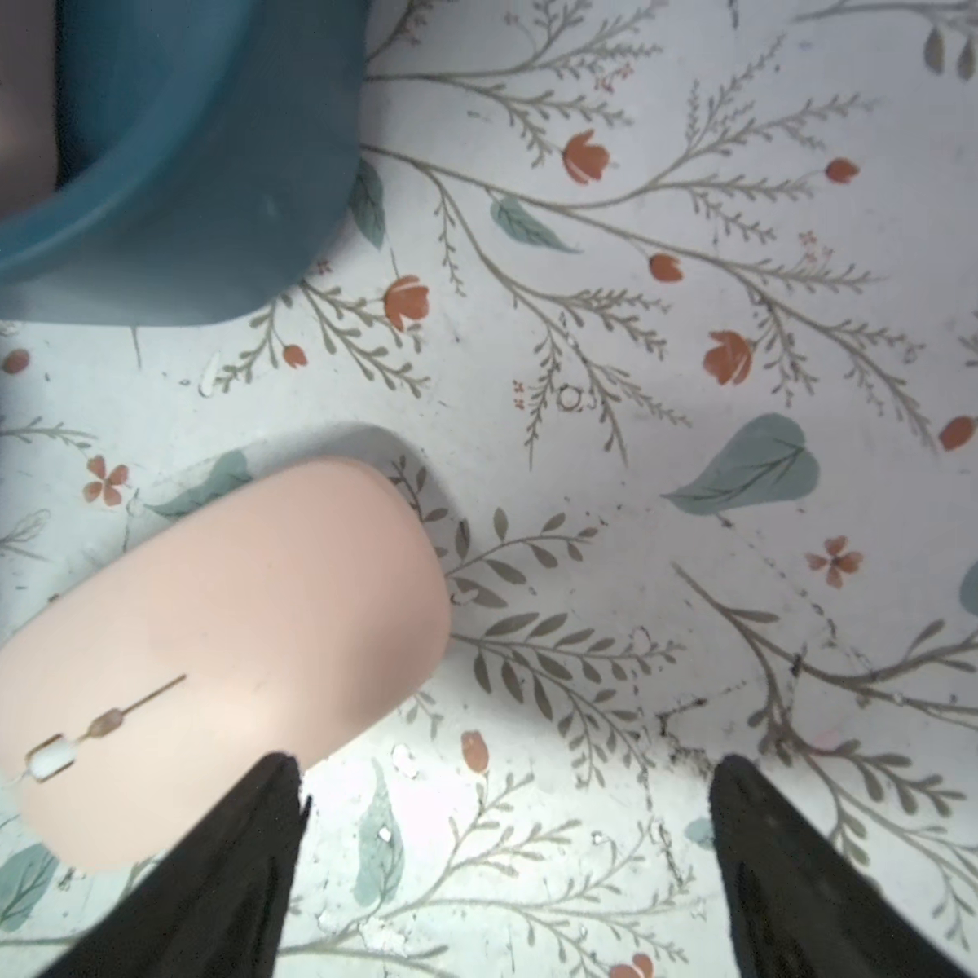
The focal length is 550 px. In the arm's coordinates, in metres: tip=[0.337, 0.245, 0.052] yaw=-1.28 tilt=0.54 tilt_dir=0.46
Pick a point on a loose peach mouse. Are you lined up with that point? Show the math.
Loose peach mouse: pixel (238, 643)
Going straight down, the gripper lands at: (524, 716)
Gap right in the picture ≈ -0.058 m
Gap up in the picture ≈ 0.020 m
Picture right, in the arm's axes = (cos(yaw), sin(yaw)) = (cos(-1.28), sin(-1.28)) = (0.287, -0.958)
Picture up, in the arm's axes = (-sin(yaw), cos(yaw)) = (0.958, 0.287)
Move = gap right × picture right + gap up × picture up = -0.058 × (0.287, -0.958) + 0.020 × (0.958, 0.287) = (0.003, 0.061) m
New position = tip + move = (0.337, 0.245) + (0.003, 0.061) = (0.340, 0.306) m
Distance to move = √(0.003² + 0.061²) = 0.061 m
Lined up (within 0.02 m)? 0.061 ≥ 0.02, so no
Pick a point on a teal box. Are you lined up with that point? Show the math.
Teal box: pixel (204, 213)
Going straight down, the gripper lands at: (524, 716)
Gap right in the picture ≈ -0.048 m
Gap up in the picture ≈ 0.090 m
Picture right, in the arm's axes = (cos(yaw), sin(yaw)) = (cos(-1.28), sin(-1.28)) = (0.287, -0.958)
Picture up, in the arm's axes = (-sin(yaw), cos(yaw)) = (0.958, 0.287)
Move = gap right × picture right + gap up × picture up = -0.048 × (0.287, -0.958) + 0.090 × (0.958, 0.287) = (0.072, 0.072) m
New position = tip + move = (0.337, 0.245) + (0.072, 0.072) = (0.409, 0.317) m
Distance to move = √(0.072² + 0.072²) = 0.102 m
Lined up (within 0.02 m)? 0.102 ≥ 0.02, so no
